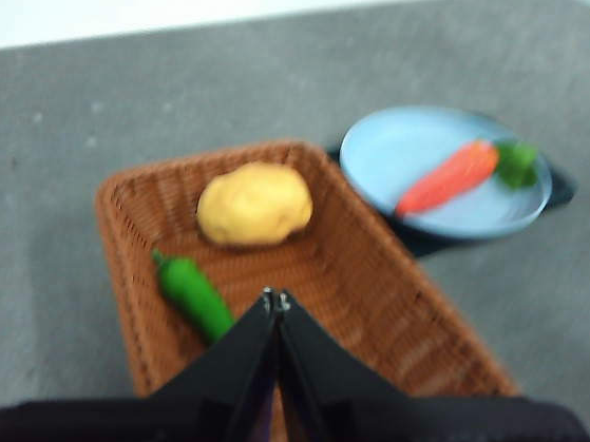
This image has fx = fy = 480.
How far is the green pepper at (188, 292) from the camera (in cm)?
32.4
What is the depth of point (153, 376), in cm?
25.9
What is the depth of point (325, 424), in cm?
7.0
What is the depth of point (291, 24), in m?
0.791
